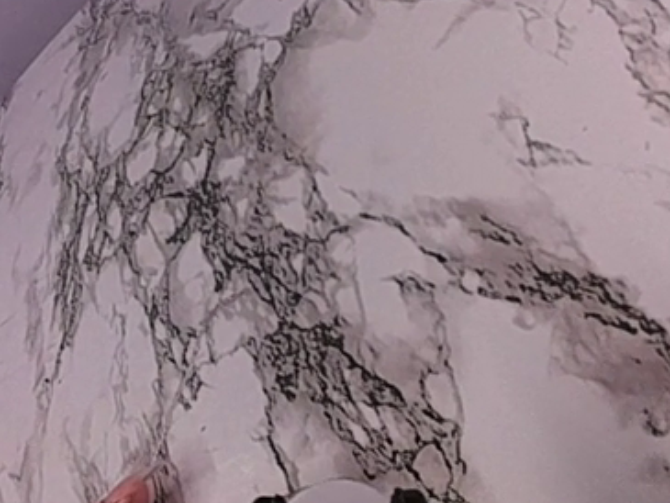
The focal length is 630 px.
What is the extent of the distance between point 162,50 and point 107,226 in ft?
0.389

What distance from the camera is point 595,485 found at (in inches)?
4.71

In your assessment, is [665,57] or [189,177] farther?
[189,177]

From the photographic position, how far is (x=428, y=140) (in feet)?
0.624

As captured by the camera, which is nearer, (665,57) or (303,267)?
(665,57)

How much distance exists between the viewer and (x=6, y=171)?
40.6 cm

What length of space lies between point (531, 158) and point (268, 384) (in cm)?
9.8

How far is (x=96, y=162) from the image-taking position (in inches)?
12.54

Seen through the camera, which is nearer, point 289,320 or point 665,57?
point 665,57

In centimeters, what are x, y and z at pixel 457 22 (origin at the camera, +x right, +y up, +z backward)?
(4.3, 7.9, -20.7)

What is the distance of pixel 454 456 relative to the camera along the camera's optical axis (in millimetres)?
141

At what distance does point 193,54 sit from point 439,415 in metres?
0.238

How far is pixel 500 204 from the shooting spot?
16.5 cm

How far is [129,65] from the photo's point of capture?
1.172 ft

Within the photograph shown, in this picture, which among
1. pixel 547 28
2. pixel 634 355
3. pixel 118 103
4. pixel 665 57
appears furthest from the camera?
pixel 118 103

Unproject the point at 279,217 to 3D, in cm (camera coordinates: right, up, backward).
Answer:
(-1.9, 1.1, -21.3)

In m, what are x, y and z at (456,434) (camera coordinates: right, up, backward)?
(0.028, -0.043, -0.144)

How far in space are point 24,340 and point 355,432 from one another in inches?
7.71

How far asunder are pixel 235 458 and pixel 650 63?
0.163 metres

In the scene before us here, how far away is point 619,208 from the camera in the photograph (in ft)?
0.472

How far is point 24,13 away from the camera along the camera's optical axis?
52.0 centimetres

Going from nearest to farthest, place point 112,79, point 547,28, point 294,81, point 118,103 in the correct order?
1. point 547,28
2. point 294,81
3. point 118,103
4. point 112,79

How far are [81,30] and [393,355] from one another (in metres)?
0.418
